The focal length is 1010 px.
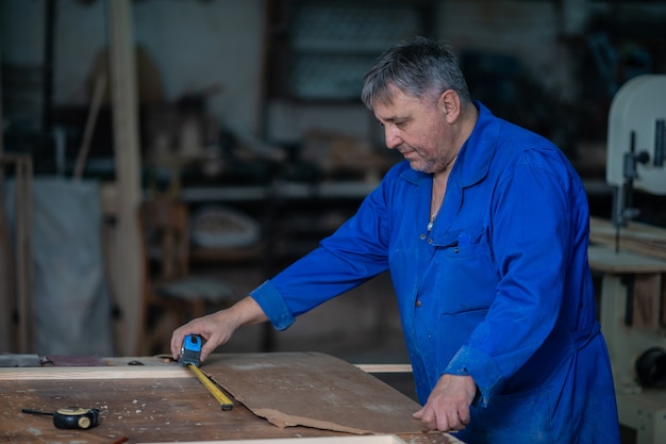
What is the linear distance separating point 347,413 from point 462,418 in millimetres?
281

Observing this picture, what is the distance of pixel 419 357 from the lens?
2643 mm

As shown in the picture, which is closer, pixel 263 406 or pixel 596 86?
pixel 263 406

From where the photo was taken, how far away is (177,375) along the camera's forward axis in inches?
102

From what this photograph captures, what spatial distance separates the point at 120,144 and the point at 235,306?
312cm

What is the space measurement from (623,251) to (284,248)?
15.8 feet

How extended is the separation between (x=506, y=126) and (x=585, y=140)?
6.82 metres

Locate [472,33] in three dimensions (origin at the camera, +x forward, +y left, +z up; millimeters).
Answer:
(9391, -1298, 1747)

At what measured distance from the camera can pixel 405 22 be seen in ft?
30.6

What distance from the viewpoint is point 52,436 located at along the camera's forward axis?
2074 millimetres

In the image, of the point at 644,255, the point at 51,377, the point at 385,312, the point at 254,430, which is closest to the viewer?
the point at 254,430

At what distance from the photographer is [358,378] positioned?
259 cm

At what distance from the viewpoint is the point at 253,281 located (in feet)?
27.6

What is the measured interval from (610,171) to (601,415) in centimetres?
133

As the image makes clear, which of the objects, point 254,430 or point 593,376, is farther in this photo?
point 593,376

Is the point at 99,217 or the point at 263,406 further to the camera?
the point at 99,217

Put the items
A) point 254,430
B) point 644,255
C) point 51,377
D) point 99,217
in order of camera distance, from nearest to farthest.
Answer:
point 254,430
point 51,377
point 644,255
point 99,217

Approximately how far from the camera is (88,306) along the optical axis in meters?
5.55

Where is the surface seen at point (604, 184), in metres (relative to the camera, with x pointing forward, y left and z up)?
(8.91, -2.39, 0.33)

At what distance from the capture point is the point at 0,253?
5.23 meters

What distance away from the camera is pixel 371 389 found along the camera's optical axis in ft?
8.14

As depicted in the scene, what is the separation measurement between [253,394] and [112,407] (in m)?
0.32

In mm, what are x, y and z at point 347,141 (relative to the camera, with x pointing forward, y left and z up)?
(8633, -122, 690)
